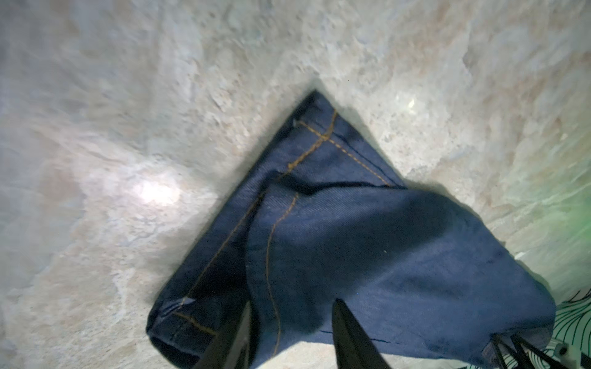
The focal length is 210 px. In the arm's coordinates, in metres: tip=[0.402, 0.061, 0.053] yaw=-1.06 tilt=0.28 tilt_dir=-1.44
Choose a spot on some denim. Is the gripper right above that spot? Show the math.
Denim: pixel (321, 231)
Going straight down, the gripper lands at: (270, 237)
Offset right in the image ≈ 0.029 m
Offset up in the image ≈ 0.007 m
Image right, in the arm's axes = (cos(yaw), sin(yaw)) = (cos(-1.06), sin(-1.06)) = (0.489, -0.872)
Image up, in the arm's axes = (-sin(yaw), cos(yaw)) = (0.872, 0.489)
Move = offset right * image right + offset up * image up = 0.029 * (0.489, -0.872) + 0.007 * (0.872, 0.489) = (0.020, -0.022) m
Goal = tip + move = (0.402, 0.061) + (0.020, -0.022) = (0.422, 0.039) m
Distance to move = sqrt(0.020^2 + (-0.022)^2) = 0.030 m
Lined up (within 0.02 m)? 0.030 >= 0.02, so no
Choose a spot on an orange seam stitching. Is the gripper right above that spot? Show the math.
Orange seam stitching: pixel (300, 122)
Going straight down, the gripper lands at: (270, 237)
Offset right in the image ≈ 0.014 m
Offset up in the image ≈ 0.069 m
Image right, in the arm's axes = (cos(yaw), sin(yaw)) = (cos(-1.06), sin(-1.06)) = (0.489, -0.872)
Image up, in the arm's axes = (-sin(yaw), cos(yaw)) = (0.872, 0.489)
Move = offset right * image right + offset up * image up = 0.014 * (0.489, -0.872) + 0.069 * (0.872, 0.489) = (0.067, 0.022) m
Goal = tip + move = (0.402, 0.061) + (0.067, 0.022) = (0.469, 0.083) m
Distance to move = sqrt(0.067^2 + 0.022^2) = 0.071 m
Lined up (within 0.02 m)? 0.071 >= 0.02, so no
